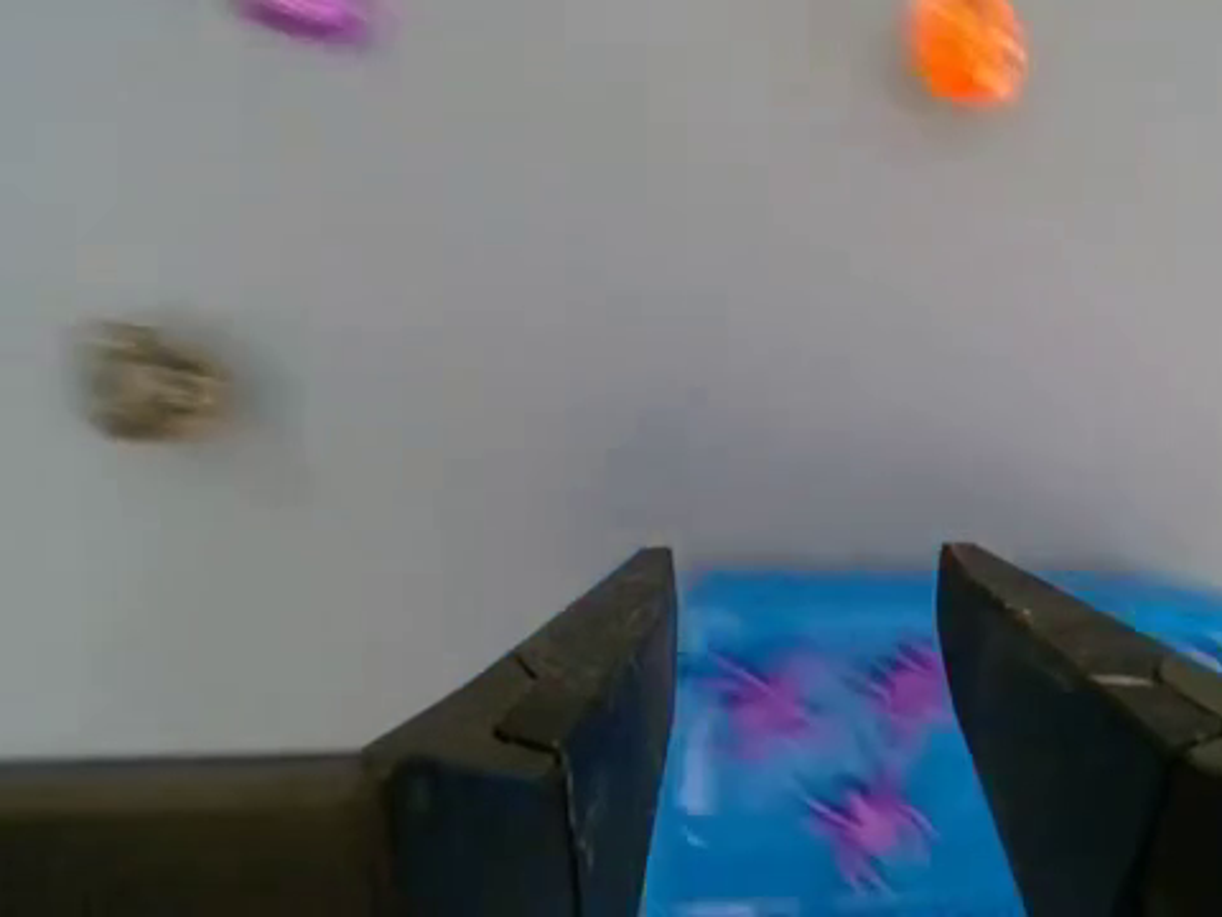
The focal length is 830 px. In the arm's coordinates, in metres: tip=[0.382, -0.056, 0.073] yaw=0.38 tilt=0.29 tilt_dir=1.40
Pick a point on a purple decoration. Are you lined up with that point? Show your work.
Purple decoration: pixel (871, 826)
Where the gripper would land: (718, 499)
Gap right in the image ≈ 0.040 m
Gap up in the image ≈ -0.084 m
Image right, in the arm's axes = (cos(yaw), sin(yaw)) = (cos(0.38), sin(0.38)) = (0.929, 0.371)
Image up, in the arm's axes = (-sin(yaw), cos(yaw)) = (-0.371, 0.929)
Move = gap right × image right + gap up × image up = 0.040 × (0.929, 0.371) + (-0.084) × (-0.371, 0.929) = (0.068, -0.063) m
Target = tip + move = (0.382, -0.056) + (0.068, -0.063) = (0.450, -0.119) m
Length of the move = √(0.068² + (-0.063)²) = 0.093 m
Lined up (within 0.02 m)? 0.093 ≥ 0.02, so no
